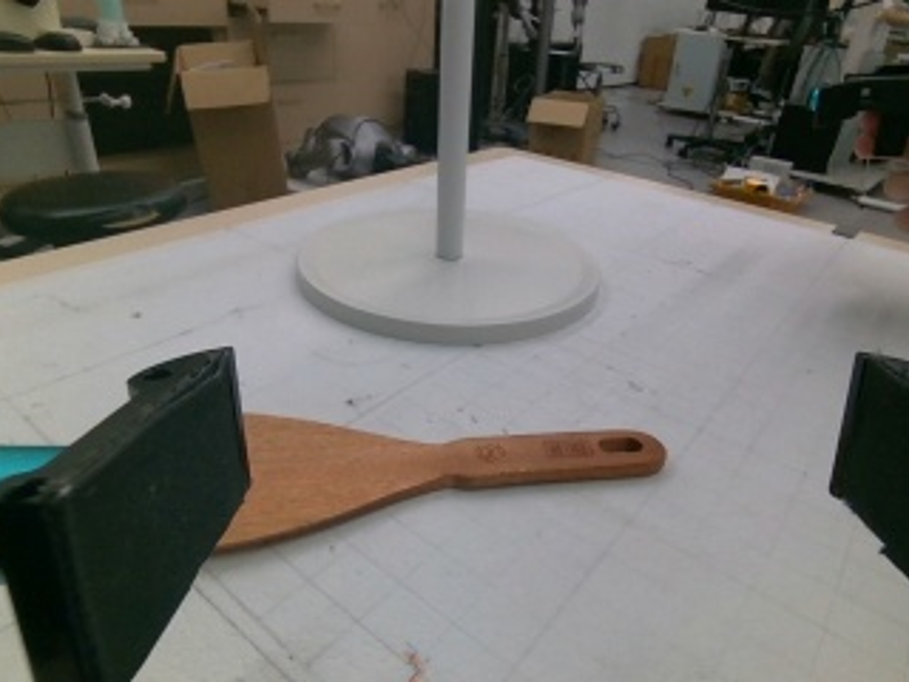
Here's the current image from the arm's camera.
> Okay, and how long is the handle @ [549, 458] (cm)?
9.3 cm
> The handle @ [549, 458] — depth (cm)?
25.7 cm
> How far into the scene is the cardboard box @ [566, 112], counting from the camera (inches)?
116.4 in
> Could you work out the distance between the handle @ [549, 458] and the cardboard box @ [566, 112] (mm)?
2962 mm
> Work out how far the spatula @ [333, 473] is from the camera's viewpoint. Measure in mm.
243 mm
